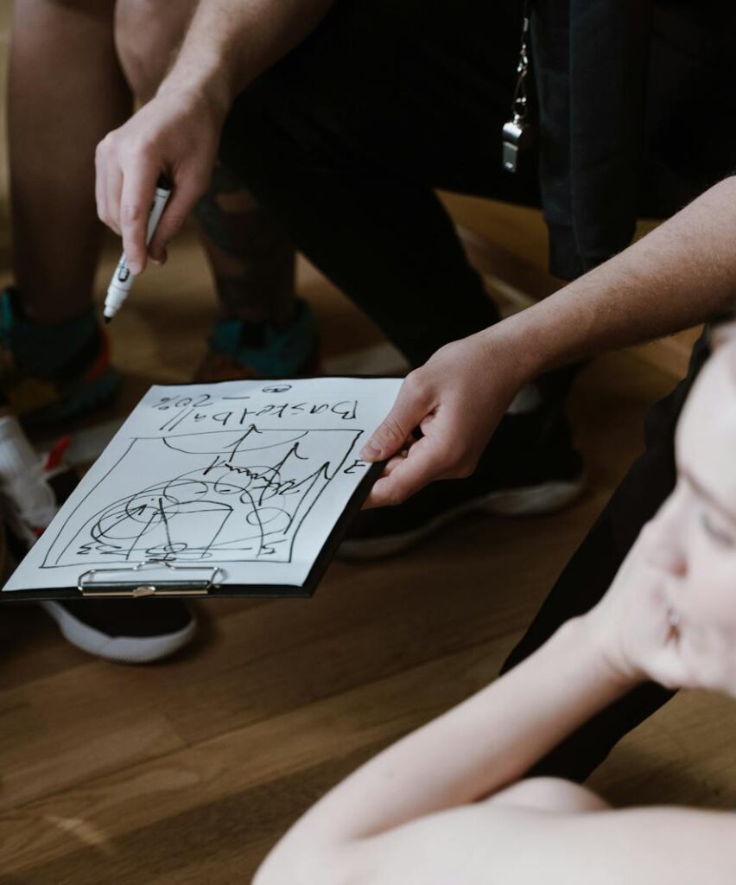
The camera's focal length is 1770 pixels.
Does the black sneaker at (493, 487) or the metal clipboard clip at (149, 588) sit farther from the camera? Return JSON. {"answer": "black sneaker"}
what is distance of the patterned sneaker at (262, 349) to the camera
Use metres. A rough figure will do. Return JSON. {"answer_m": 2.14}
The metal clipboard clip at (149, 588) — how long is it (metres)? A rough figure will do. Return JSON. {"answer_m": 0.10}
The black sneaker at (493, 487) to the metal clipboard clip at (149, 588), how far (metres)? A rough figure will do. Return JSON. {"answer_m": 0.65}
